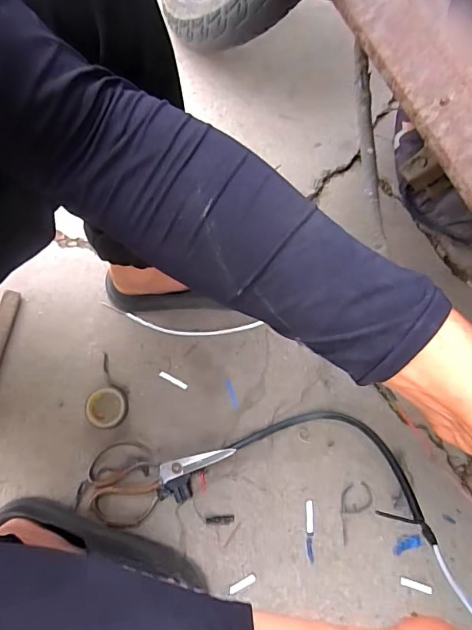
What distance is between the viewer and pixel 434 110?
0.637 ft

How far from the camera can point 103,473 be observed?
57.6 cm

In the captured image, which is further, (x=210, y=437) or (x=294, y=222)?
(x=210, y=437)

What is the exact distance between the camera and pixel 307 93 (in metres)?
0.76

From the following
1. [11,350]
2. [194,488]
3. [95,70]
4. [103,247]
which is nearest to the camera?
[95,70]

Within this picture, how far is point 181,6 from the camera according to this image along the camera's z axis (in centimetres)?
73.3

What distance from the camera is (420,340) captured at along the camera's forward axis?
19.3cm

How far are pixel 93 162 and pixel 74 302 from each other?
48.2cm

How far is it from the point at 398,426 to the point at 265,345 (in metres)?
0.22

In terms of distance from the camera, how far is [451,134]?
0.620 ft

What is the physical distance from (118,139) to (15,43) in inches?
2.14

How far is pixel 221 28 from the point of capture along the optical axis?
0.68 metres

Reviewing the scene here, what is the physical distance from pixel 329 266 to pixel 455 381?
78 millimetres

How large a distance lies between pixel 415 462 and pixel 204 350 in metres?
0.34

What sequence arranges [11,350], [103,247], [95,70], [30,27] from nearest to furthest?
[30,27], [95,70], [103,247], [11,350]

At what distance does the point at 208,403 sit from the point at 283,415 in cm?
10.9

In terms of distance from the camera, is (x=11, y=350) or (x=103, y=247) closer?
(x=103, y=247)

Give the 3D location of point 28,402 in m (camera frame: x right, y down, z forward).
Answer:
(-0.305, 0.128, 0.617)

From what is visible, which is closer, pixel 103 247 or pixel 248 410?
pixel 103 247

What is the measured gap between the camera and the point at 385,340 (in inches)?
7.83

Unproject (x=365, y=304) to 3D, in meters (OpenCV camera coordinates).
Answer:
(0.062, -0.005, 0.200)

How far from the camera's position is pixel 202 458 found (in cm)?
54.8

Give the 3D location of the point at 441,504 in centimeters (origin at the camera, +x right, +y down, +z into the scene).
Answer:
(27.9, 25.7, 56.9)
